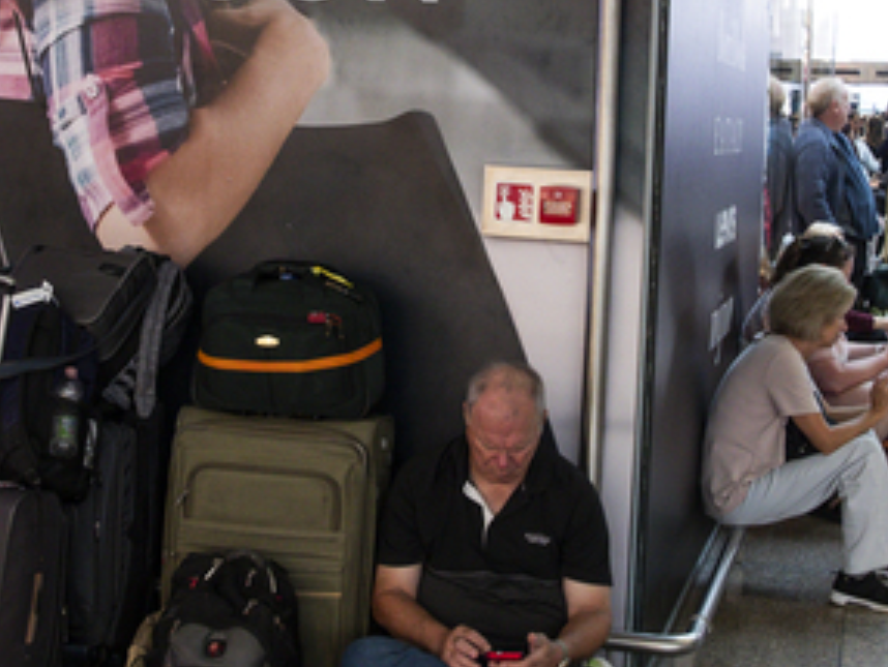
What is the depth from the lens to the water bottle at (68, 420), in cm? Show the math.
Edge pixels: (71, 365), (64, 462)
Actual size across the line of sight ≈ 22.4 cm
Size in pixels = √((71 - 64)² + (462 - 365)²) = 97 px
Focal length ≈ 1640 px
Distance = focal length · actual size / size in pixels = 1640 · 22.4 / 97 = 378.7 cm
